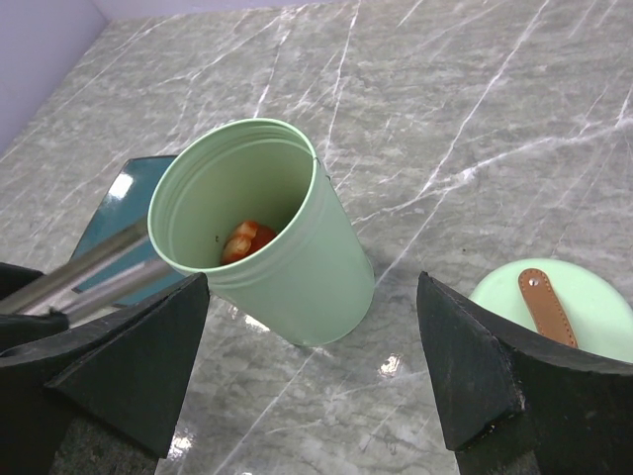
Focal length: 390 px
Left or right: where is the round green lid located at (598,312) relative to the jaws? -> Should be right.
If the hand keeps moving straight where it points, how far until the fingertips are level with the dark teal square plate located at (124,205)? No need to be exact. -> The dark teal square plate located at (124,205): 23 centimetres.
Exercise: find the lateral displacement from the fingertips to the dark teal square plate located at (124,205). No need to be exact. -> Estimate: 23 centimetres to the left.
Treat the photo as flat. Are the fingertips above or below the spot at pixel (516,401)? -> The fingertips appear above the spot at pixel (516,401) in the photo.
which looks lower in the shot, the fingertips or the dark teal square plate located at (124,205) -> In the shot, the fingertips appear lower than the dark teal square plate located at (124,205).
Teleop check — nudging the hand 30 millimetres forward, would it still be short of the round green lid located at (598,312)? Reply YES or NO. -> YES
